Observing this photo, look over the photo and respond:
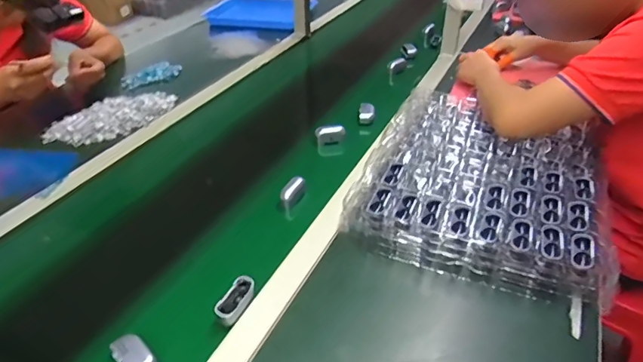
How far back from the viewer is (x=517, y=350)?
20.68 inches

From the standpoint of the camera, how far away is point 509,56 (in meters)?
1.136

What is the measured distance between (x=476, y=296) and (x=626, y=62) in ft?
1.340

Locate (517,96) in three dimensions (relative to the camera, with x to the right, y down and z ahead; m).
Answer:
(0.354, -0.152, 0.840)

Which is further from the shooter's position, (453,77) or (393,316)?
(453,77)

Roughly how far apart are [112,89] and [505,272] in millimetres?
1150

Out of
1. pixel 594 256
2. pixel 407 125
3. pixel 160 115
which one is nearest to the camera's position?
pixel 594 256

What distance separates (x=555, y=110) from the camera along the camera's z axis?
79.1 centimetres

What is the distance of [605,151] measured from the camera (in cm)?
77.1

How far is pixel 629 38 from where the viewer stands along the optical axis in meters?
0.667

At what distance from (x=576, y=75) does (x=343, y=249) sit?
446 millimetres

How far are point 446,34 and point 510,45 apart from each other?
0.561 feet

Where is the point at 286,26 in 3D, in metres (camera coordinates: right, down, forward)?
(-0.106, -0.469, 1.405)

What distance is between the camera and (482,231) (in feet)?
1.981

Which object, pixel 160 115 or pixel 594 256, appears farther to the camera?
pixel 160 115

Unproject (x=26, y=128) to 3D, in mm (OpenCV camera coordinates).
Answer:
(-676, -120, 1066)

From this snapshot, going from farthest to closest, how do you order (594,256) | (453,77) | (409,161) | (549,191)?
(453,77)
(409,161)
(549,191)
(594,256)

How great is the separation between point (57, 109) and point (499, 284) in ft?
3.435

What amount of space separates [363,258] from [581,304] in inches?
10.77

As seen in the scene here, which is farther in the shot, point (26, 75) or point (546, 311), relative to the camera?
point (26, 75)

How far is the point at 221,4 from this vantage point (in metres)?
1.574

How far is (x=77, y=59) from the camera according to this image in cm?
105.4

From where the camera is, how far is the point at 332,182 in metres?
0.959
